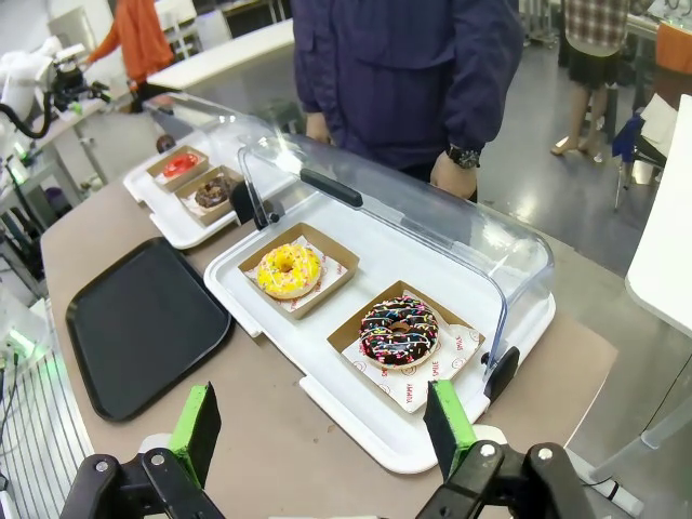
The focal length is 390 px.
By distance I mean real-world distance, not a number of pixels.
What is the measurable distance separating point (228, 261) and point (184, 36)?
11.827ft

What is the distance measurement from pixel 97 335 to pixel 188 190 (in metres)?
0.372

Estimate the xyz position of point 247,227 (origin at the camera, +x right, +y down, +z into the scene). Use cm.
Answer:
(-18.3, -7.4, 70.2)

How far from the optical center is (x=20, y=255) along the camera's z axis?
5.962 ft

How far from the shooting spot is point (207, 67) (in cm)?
148.0

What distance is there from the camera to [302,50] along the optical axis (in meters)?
0.735

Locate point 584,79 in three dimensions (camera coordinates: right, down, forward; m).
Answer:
(1.374, -1.088, 1.780)

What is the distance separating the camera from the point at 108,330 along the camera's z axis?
579 mm

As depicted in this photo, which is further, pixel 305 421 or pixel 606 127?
pixel 606 127

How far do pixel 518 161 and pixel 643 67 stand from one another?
109.5cm

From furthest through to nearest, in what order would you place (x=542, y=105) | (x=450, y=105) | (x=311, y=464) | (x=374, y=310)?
(x=542, y=105) → (x=450, y=105) → (x=374, y=310) → (x=311, y=464)

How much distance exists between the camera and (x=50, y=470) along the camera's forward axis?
54.0 cm

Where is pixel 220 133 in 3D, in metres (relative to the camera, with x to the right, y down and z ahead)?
(-0.219, -0.232, 0.627)

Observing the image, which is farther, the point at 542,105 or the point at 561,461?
the point at 542,105

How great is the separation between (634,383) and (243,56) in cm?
204.0

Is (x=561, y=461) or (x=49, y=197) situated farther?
(x=49, y=197)

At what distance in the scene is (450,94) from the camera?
621 mm

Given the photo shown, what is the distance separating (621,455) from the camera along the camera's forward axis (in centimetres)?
74.7

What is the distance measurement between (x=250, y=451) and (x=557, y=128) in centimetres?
286.6

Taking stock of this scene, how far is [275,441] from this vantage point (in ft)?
1.366

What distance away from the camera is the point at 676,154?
26.12 inches

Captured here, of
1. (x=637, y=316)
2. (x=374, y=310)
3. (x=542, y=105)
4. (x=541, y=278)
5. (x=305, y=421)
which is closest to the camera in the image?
(x=541, y=278)

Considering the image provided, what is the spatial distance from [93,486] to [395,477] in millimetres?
351
